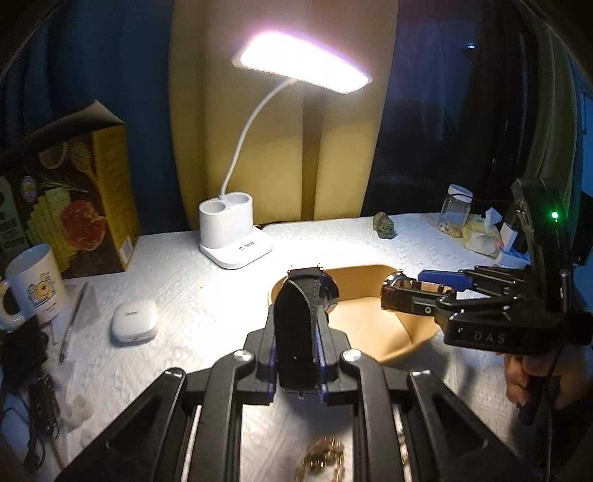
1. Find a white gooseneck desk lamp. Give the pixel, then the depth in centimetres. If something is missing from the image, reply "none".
(234, 237), 34.4 centimetres
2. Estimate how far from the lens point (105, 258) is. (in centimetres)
roughly 25.3 centimetres
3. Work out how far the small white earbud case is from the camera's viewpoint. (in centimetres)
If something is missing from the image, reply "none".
roughly 19.3 centimetres
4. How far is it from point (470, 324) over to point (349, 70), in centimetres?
roughly 22.6 centimetres
